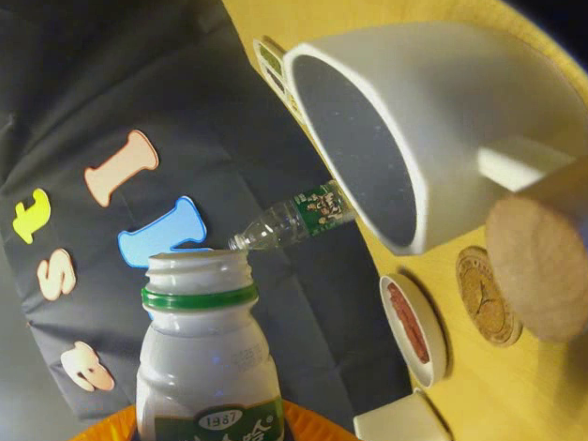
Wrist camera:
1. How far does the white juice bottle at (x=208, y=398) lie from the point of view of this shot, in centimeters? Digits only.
7.4
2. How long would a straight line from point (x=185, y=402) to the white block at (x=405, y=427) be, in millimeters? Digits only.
460
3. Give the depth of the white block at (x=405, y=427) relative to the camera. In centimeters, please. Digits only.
35.3
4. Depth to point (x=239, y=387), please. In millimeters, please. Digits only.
80
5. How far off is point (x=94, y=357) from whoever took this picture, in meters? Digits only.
0.819
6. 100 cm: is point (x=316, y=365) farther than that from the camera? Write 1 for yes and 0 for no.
0
